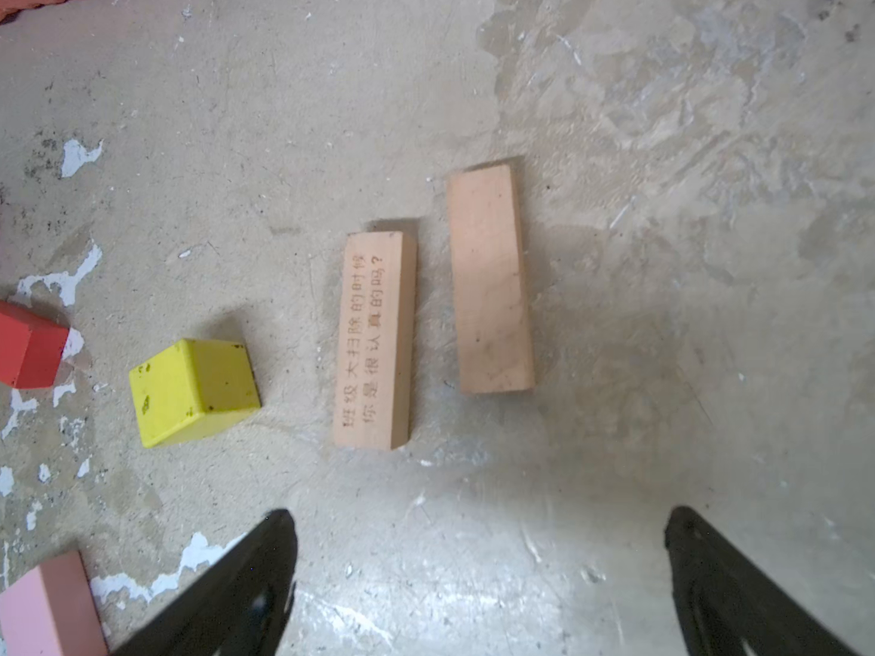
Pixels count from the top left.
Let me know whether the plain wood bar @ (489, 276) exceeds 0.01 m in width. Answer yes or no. Yes.
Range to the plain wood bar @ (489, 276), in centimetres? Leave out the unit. 14.1
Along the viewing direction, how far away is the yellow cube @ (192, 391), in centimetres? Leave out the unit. 14.7
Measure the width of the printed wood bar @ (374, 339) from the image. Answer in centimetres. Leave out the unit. 2.8
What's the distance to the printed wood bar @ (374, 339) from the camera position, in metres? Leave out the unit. 0.148
